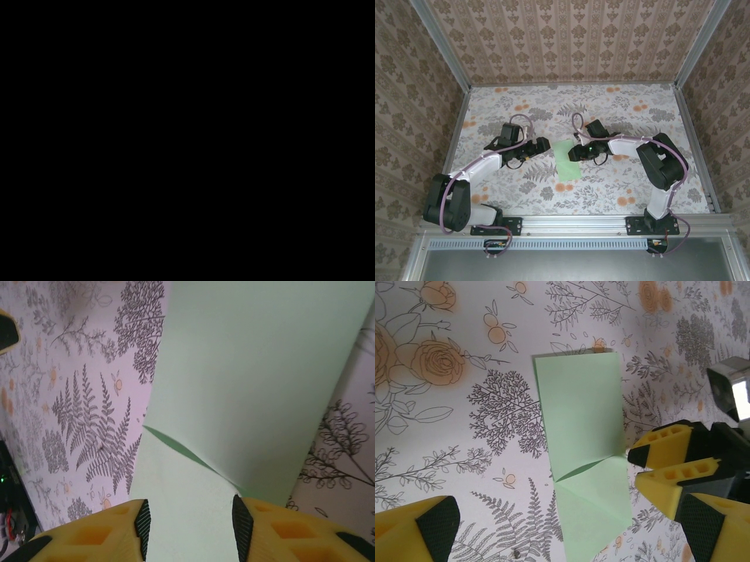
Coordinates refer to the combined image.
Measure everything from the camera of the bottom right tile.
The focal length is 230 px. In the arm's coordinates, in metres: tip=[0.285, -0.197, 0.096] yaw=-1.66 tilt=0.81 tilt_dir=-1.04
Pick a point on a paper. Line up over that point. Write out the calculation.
Paper: at (580, 398)
Going straight down, the gripper lands at: (489, 471)
Gap right in the image ~ 0.085 m
Gap up in the image ~ 0.054 m
Image right, in the arm's axes = (cos(yaw), sin(yaw)) = (cos(-1.66), sin(-1.66)) = (-0.089, -0.996)
Image up, in the arm's axes = (-sin(yaw), cos(yaw)) = (0.996, -0.089)
Move = gap right * image right + gap up * image up = 0.085 * (-0.089, -0.996) + 0.054 * (0.996, -0.089) = (0.046, -0.089) m
Target = tip + move = (0.285, -0.197) + (0.046, -0.089) = (0.331, -0.286) m
Length of the move = sqrt(0.046**2 + (-0.089)**2) = 0.100 m
Lined up before moving (within 0.02 m)? 0.100 >= 0.02, so no
